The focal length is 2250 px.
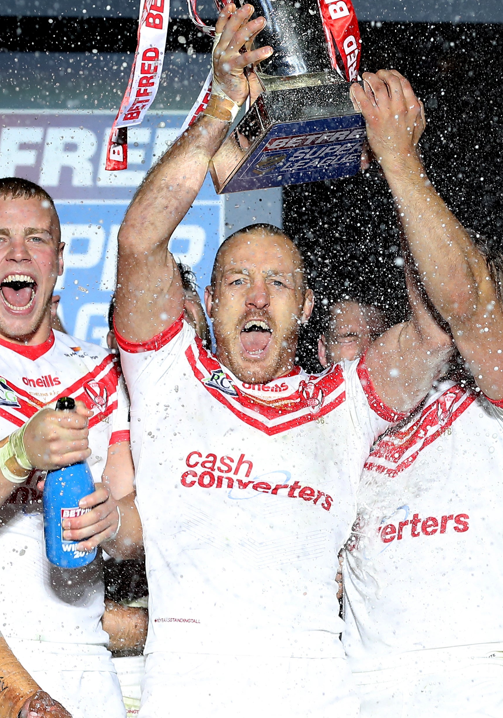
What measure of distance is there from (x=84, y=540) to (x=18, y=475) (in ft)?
0.70

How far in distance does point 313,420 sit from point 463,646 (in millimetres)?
690

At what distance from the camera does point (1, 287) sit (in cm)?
610

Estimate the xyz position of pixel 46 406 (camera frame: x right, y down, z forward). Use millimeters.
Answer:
(-525, 121, 5767)

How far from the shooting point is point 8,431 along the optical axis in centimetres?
577

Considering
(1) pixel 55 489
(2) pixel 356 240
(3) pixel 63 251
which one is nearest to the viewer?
(1) pixel 55 489

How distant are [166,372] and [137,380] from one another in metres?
0.08

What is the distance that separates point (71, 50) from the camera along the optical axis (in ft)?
30.5

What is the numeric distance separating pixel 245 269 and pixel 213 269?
0.69 feet

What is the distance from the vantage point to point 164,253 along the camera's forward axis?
5410 millimetres

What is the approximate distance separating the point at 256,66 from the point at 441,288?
0.69 m

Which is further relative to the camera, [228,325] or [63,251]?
[63,251]

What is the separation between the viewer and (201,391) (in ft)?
18.5

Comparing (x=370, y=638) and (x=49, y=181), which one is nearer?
(x=370, y=638)

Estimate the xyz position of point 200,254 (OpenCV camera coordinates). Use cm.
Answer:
(-21, -42, 912)

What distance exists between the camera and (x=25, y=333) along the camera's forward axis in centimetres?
612

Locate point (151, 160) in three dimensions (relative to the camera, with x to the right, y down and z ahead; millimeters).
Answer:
(-417, -828, 9362)

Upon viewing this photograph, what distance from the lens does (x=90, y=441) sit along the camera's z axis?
19.5 ft

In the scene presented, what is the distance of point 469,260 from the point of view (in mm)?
5421

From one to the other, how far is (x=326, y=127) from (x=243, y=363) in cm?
74

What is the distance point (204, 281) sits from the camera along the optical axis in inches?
358

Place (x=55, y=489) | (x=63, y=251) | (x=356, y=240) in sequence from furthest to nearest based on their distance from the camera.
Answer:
1. (x=356, y=240)
2. (x=63, y=251)
3. (x=55, y=489)
